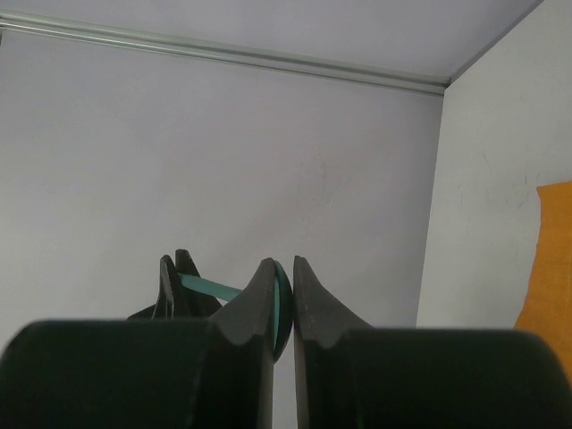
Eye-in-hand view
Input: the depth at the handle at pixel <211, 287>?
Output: 23.4 cm or so.
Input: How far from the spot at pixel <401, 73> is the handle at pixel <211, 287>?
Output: That's roughly 64.6 cm.
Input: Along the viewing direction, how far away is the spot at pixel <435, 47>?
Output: Maybe 59.8 cm.
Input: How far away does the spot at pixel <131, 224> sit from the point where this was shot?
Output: About 71.6 cm.
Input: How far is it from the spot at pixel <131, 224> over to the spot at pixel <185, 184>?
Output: 13.8 cm or so.
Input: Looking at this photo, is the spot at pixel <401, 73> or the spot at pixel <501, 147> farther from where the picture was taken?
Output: My answer is the spot at pixel <401, 73>.
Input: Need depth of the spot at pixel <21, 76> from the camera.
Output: Around 71.4 cm.
